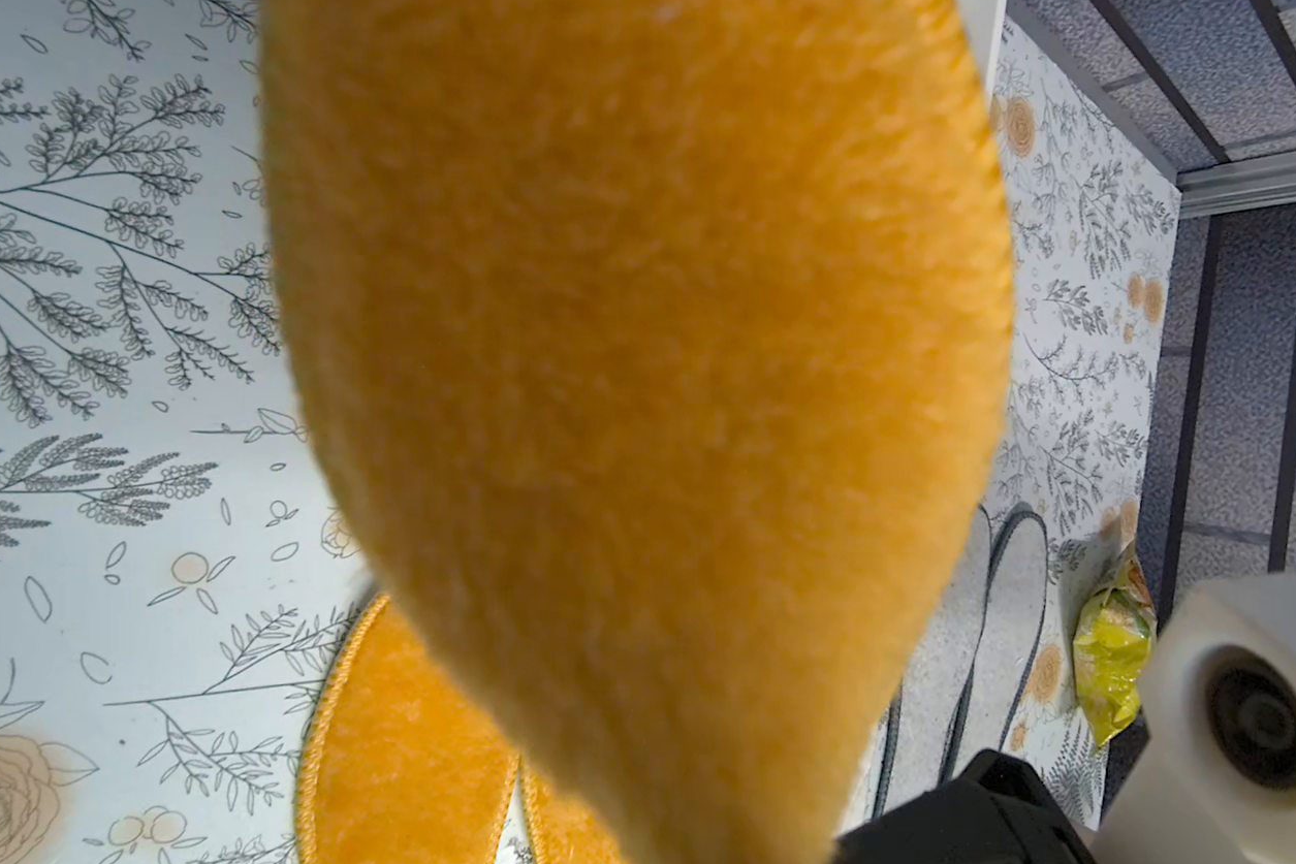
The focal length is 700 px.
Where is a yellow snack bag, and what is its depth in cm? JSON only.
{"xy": [1118, 615], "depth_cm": 54.4}
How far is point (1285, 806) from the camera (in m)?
0.103
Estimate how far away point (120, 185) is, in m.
0.207
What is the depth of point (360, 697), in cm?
24.9
